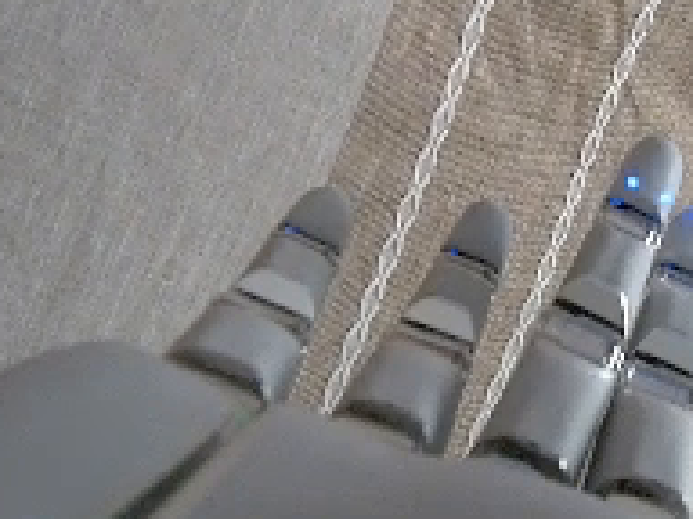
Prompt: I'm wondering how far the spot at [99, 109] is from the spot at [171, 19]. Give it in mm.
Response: 64 mm.

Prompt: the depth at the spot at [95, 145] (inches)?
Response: 21.5 in.

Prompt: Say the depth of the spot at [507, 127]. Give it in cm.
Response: 55.9 cm.

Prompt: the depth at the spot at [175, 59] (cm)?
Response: 54.2 cm.

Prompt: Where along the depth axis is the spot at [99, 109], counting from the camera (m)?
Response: 0.544 m.

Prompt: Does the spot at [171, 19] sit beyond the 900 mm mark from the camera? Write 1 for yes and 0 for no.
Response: 0

